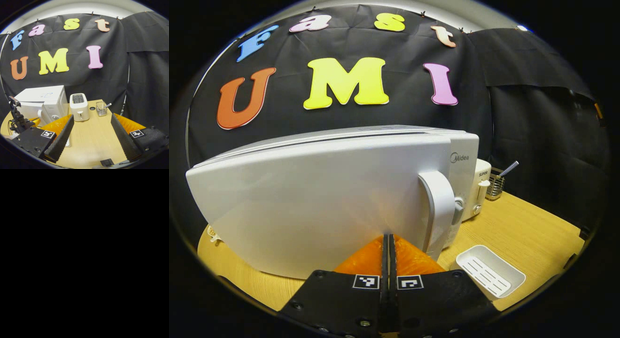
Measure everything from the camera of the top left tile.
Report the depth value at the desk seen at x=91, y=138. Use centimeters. The depth is 34.2 cm.
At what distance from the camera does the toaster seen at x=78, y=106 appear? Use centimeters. 46.3 cm.
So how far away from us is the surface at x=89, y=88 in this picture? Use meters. I'd estimate 0.883 m.
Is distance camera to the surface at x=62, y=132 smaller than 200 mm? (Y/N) Y
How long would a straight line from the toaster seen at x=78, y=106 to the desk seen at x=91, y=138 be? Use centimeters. About 25.1 cm apart.
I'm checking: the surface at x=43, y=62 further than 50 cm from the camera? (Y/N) Y
